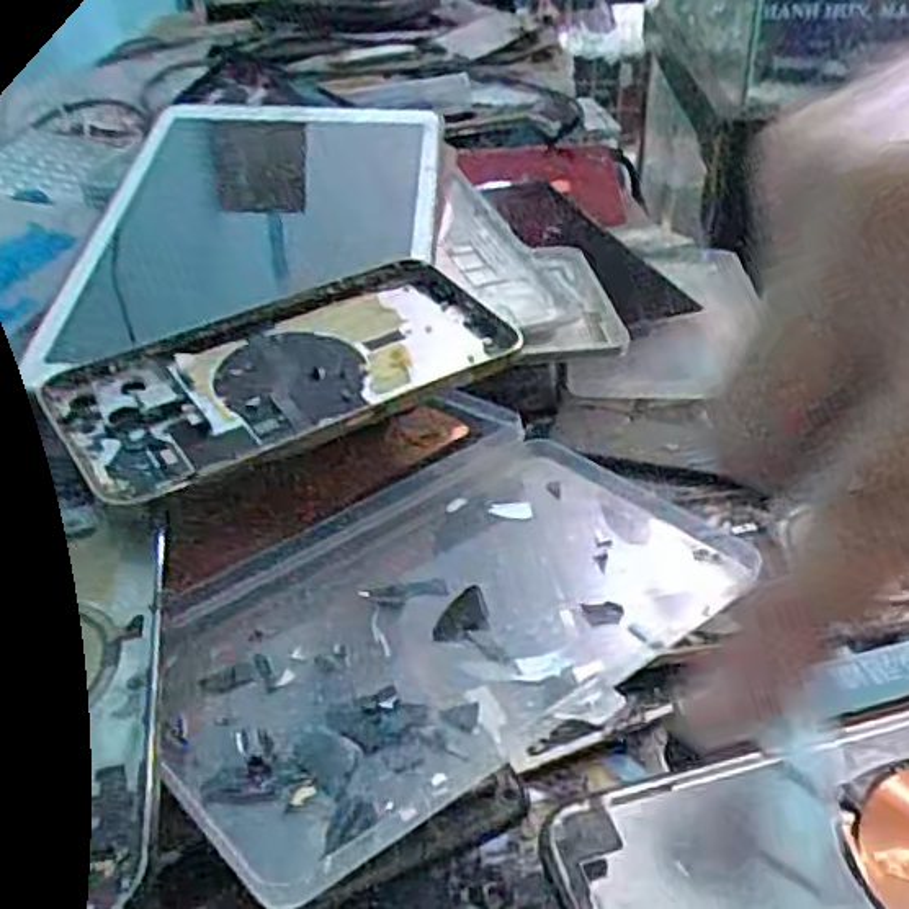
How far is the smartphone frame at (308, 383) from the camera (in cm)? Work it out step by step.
Opposite edges: (66, 450), (488, 310)
Actual span ≈ 16.1 cm
Span in pixels = √((488 − 66)² + (450 − 310)²) = 445 px
Focal length ≈ 950 px
Depth = focal length × actual span / span in pixels = 950 × 16.1 / 445 = 34.4 cm
